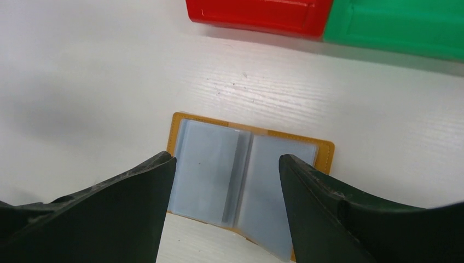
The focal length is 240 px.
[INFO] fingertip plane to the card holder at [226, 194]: 2 cm
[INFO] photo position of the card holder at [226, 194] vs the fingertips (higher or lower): lower
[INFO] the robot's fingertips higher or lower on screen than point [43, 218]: higher
